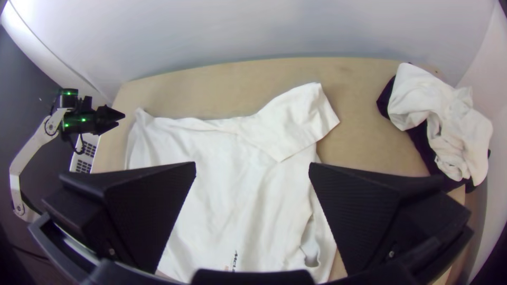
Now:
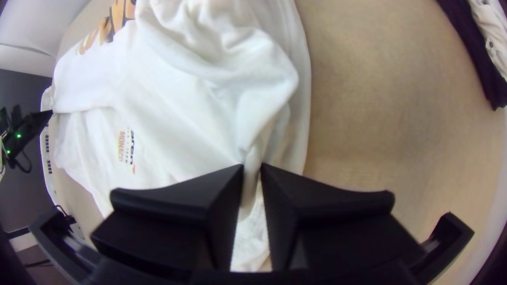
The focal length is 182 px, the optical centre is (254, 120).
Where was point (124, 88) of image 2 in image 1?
[222, 180]
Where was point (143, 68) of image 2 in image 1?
[240, 173]
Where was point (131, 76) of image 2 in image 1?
[229, 174]
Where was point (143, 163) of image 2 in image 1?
[232, 223]
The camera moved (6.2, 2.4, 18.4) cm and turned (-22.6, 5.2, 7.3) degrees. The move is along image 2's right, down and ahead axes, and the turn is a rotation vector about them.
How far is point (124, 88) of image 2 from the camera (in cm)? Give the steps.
In image 1: (222, 180)
Lens distortion: too large to triangulate
Depth ≈ 16.7 cm
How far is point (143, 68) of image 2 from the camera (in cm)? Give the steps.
In image 1: (240, 173)
Lens distortion: too large to triangulate
Depth ≈ 15.7 cm
